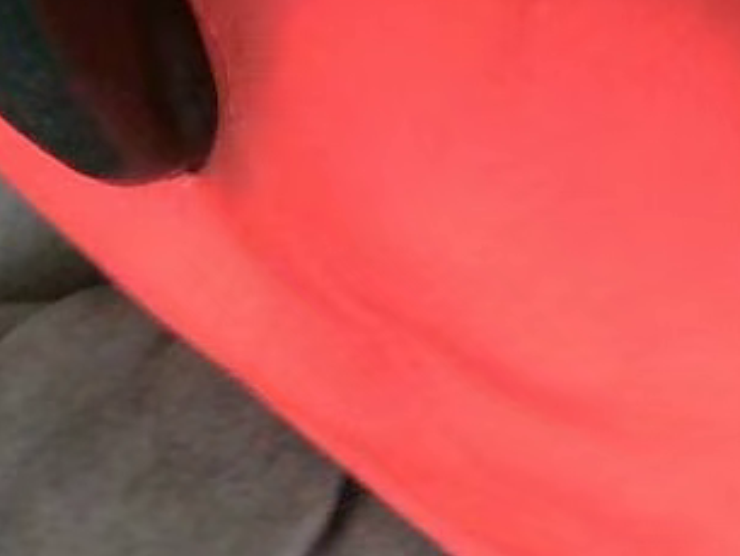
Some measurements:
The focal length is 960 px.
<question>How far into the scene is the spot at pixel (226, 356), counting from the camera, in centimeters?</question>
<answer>12.1 cm</answer>
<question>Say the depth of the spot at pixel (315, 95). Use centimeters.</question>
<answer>8.7 cm</answer>
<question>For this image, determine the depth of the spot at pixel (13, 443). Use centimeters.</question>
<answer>15.1 cm</answer>
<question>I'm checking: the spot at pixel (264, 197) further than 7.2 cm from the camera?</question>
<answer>yep</answer>
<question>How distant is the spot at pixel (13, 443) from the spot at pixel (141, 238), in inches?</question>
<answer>2.0 in</answer>
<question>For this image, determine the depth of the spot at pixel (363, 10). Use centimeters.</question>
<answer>8.2 cm</answer>
